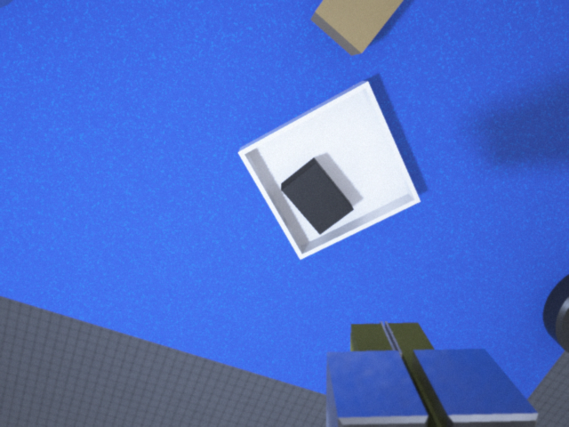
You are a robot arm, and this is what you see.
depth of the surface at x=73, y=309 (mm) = 342
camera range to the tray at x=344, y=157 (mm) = 295
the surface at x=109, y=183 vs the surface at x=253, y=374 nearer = surface at x=109, y=183
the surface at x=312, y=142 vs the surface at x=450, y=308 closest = surface at x=312, y=142
